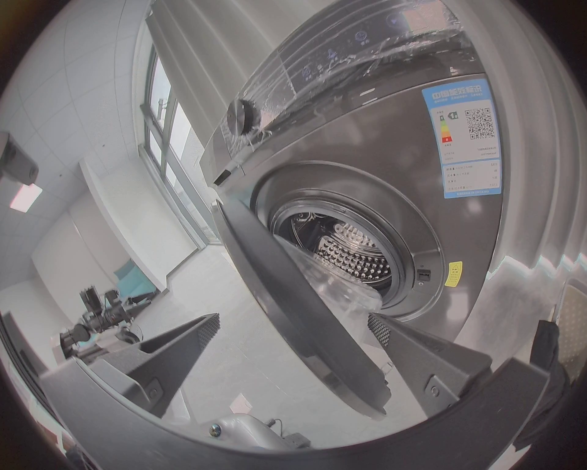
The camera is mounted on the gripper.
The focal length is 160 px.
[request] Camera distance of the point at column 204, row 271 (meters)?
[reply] 2.25 m.
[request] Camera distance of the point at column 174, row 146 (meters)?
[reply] 1.81 m.
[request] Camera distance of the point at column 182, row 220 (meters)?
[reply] 3.17 m.
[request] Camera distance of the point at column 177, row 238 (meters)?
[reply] 3.11 m.
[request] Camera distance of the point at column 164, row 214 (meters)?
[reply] 2.91 m.
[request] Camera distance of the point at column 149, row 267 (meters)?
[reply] 2.18 m.
